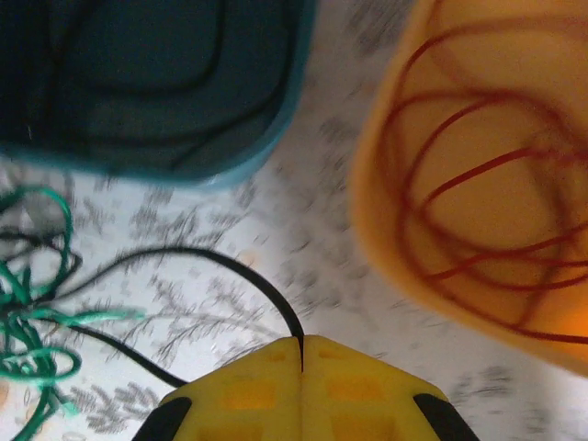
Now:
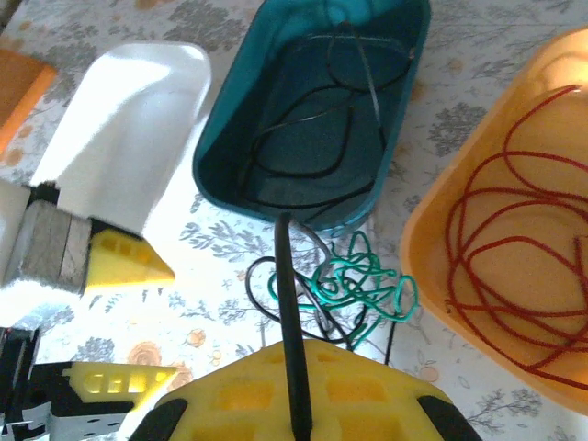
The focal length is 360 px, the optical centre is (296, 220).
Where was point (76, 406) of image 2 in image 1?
moved
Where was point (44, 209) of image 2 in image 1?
moved
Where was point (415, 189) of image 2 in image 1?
[336, 107]
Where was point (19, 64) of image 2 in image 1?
out of view
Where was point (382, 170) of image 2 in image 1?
[301, 61]
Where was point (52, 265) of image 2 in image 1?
moved
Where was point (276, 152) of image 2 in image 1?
[100, 52]
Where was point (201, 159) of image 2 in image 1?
out of view
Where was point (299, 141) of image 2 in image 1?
[141, 32]
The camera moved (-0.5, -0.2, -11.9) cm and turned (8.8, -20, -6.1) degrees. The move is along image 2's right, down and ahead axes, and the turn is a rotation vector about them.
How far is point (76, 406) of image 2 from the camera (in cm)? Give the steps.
Match in image 1: it moved, so can't triangulate
Estimated depth ≈ 17.2 cm
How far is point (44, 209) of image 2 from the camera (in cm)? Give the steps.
Match in image 1: it moved, so can't triangulate
Estimated depth ≈ 14.8 cm
